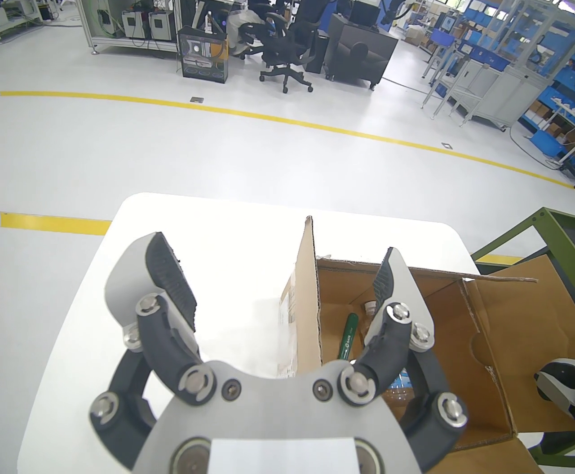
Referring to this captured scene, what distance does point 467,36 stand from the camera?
258.2cm

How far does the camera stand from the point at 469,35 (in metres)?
2.567

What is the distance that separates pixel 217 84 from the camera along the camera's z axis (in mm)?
2047

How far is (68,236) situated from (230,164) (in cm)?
95.1

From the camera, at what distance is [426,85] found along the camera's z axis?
3.286 m

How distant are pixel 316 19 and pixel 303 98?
778 mm

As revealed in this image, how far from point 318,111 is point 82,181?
1.994m

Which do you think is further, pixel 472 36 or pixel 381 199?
pixel 472 36

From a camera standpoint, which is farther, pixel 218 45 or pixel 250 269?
pixel 218 45

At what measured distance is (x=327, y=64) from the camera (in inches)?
100.76

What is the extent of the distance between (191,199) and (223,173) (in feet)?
3.140

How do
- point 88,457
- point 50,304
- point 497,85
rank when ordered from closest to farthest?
point 88,457 < point 50,304 < point 497,85

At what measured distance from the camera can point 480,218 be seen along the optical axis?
1581 millimetres

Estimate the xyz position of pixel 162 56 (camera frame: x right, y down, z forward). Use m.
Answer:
(-1.311, -2.038, 2.248)

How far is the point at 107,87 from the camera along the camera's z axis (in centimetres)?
172.0

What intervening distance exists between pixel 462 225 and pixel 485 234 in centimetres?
19.3

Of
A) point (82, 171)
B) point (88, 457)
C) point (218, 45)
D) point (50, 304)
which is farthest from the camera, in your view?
point (218, 45)

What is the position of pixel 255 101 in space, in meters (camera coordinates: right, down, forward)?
(-0.226, -1.292, 1.974)

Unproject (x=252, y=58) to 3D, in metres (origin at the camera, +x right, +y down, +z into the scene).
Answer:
(-0.346, -2.256, 2.574)

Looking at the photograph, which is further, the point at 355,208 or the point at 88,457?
the point at 355,208

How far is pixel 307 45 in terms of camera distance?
2168mm

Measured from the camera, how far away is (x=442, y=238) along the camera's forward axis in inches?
20.82

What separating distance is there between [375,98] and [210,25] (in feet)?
6.732
